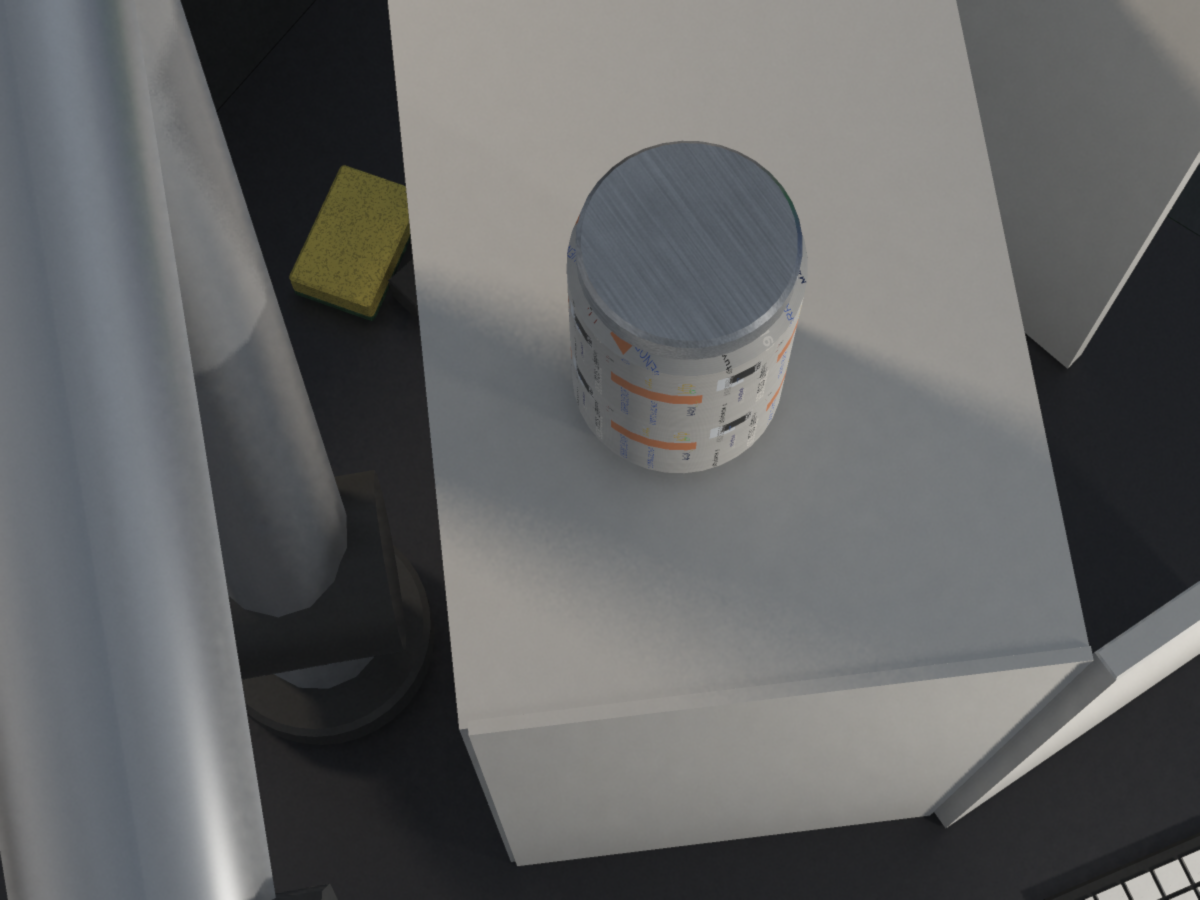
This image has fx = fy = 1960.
Q1. The jar at <683, 304> from the sponge at <354, 244>, distance? Answer in meters. Round it.
A1. about 0.63 metres

Q2. Estimate the camera's range to the sponge at <354, 244>. Answer in meters. Round it.
A2. about 1.29 metres

Q3. Tell me how far into the scene the jar at <683, 304> sits, measured from the camera. Answer in meters. Round it.
A3. about 0.69 metres

Q4. how far apart the surface at <405, 566> and the surface at <1182, 897>
Answer in meters. Round it.
A4. about 0.51 metres

